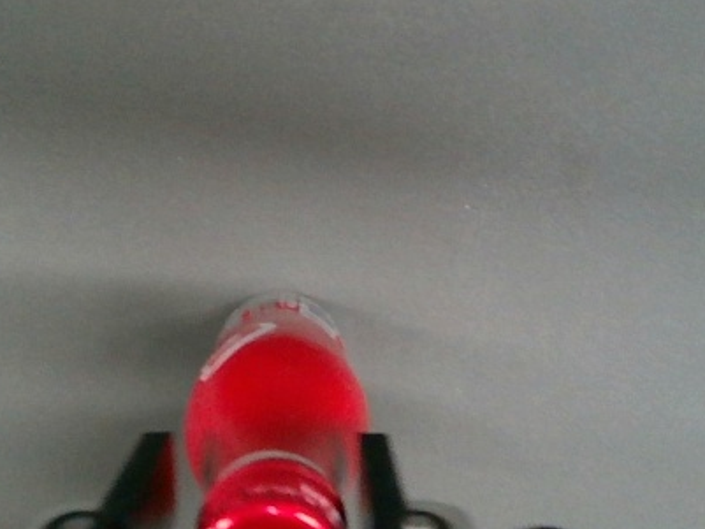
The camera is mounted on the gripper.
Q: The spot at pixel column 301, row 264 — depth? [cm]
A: 29.1 cm
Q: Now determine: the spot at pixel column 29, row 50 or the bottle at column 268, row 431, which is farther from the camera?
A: The spot at pixel column 29, row 50
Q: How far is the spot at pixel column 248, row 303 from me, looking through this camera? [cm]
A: 27.5 cm
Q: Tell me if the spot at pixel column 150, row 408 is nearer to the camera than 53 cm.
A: Yep
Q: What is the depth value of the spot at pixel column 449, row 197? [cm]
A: 29.7 cm
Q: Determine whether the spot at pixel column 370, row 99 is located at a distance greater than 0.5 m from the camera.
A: Nope
